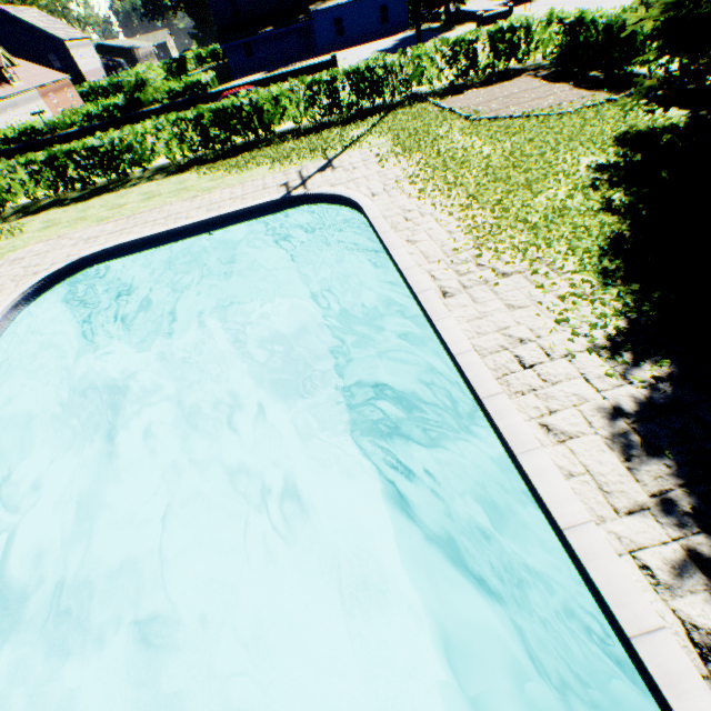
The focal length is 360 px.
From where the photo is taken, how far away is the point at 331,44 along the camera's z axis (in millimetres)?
38656

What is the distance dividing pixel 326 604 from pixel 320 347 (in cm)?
622

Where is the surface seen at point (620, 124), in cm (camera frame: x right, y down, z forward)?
(737, -641, 988)

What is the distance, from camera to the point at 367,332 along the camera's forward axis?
10188 millimetres

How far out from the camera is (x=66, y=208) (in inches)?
593

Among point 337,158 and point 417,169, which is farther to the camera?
point 337,158

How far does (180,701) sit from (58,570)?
3775mm

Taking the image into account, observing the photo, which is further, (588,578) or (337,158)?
(337,158)

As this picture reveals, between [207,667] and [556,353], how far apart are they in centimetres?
676

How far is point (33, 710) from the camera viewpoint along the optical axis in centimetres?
527

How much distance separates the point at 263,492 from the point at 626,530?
589cm

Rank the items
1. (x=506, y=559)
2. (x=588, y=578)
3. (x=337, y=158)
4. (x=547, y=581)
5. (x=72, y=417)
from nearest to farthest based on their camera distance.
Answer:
(x=588, y=578), (x=547, y=581), (x=506, y=559), (x=72, y=417), (x=337, y=158)

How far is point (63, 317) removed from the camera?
35.6ft

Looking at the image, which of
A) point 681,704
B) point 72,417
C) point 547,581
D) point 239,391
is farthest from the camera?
point 72,417

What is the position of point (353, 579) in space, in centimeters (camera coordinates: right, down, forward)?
(-3, 357, 567)

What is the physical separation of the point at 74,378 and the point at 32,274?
326 centimetres

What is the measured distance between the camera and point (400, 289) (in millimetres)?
7879

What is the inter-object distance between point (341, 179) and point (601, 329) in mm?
8923

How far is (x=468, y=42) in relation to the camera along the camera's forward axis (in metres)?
15.6

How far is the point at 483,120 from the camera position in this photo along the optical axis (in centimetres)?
1229

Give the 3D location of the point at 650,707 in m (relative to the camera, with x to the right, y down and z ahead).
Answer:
(2.41, 2.87, 2.90)

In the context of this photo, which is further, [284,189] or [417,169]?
[284,189]

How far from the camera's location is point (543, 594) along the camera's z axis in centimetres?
460
